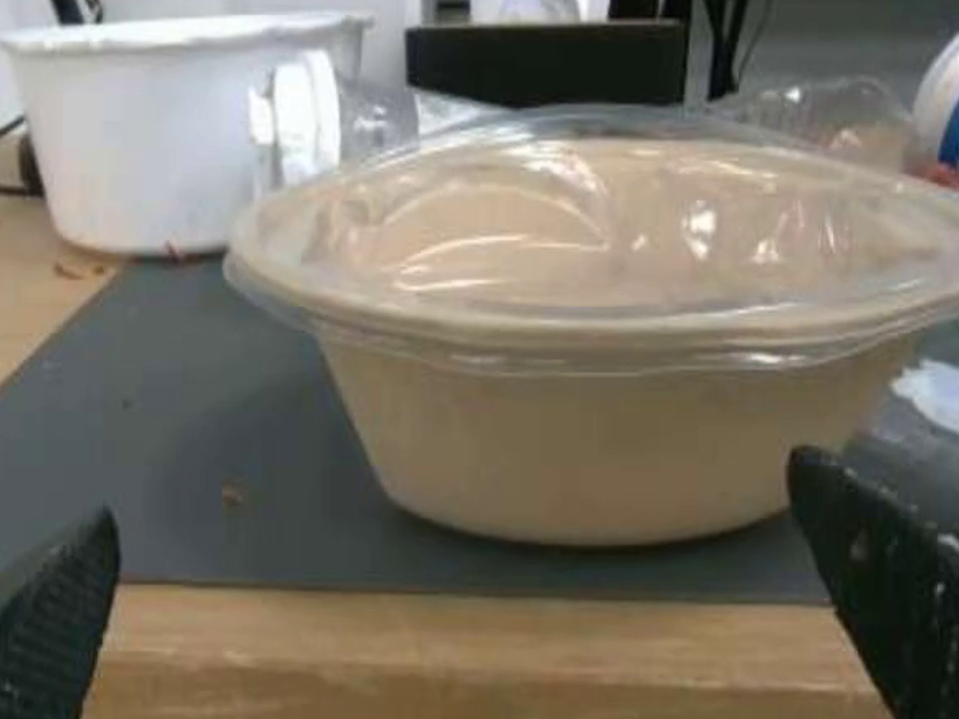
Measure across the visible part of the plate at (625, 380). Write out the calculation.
Actual size ≈ 13.3 cm
Edge pixels: (625, 108), (625, 544)
Size in pixels = 544 - 108 = 436 px
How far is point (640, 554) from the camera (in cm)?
22.4
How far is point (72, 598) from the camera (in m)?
0.101
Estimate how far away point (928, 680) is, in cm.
8.8
